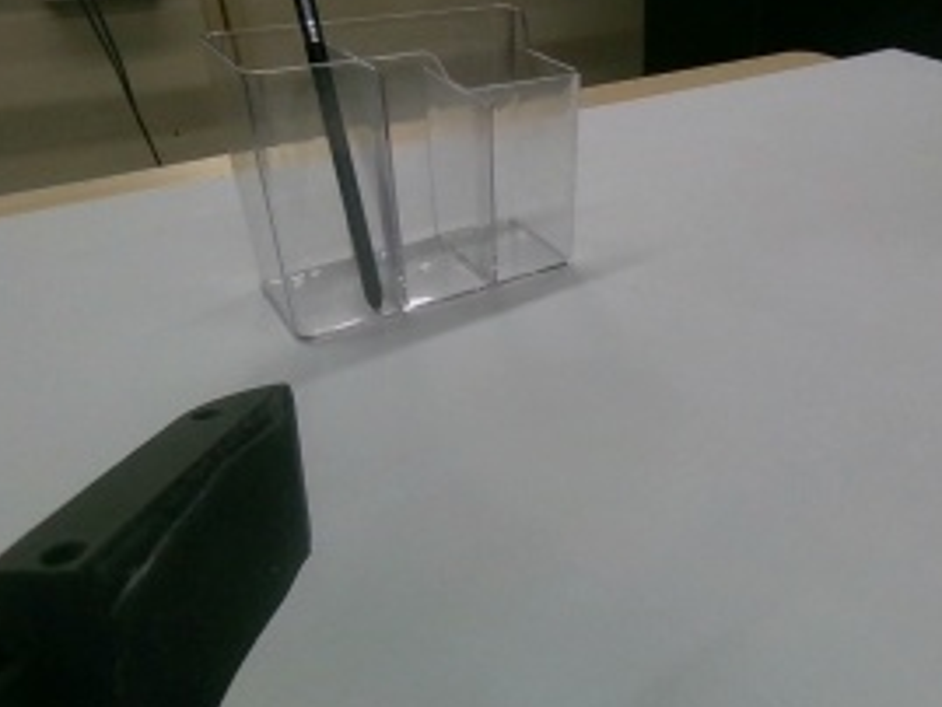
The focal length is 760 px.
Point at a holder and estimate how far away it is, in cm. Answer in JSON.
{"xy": [428, 169], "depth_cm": 27.9}
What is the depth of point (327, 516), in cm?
22.0
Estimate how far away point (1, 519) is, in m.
0.215
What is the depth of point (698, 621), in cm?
19.6
